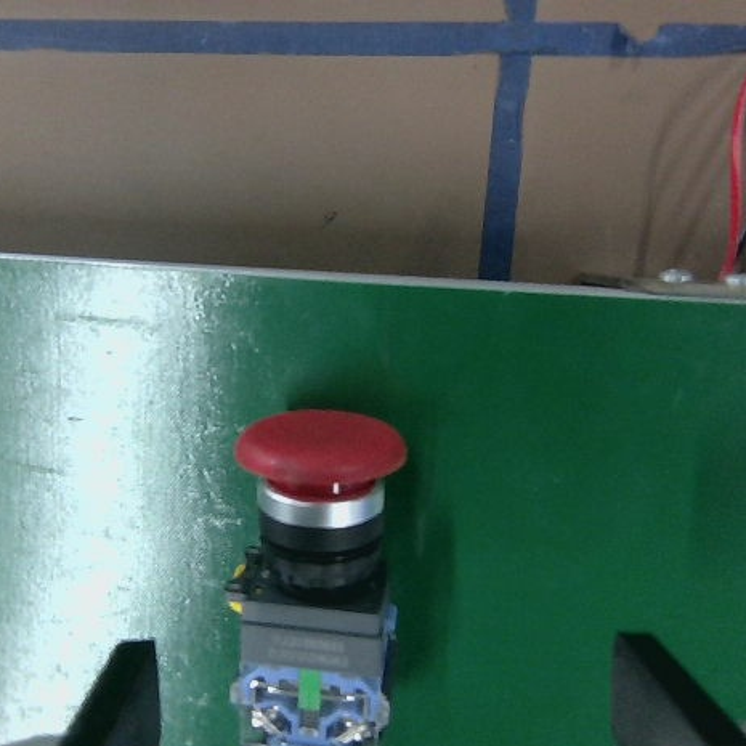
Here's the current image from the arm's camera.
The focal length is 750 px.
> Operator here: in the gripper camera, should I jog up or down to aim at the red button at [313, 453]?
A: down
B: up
B
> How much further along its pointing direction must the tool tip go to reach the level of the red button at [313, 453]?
10 millimetres
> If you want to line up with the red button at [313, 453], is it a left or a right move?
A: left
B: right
A
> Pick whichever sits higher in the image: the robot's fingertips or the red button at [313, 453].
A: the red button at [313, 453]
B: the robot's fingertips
A
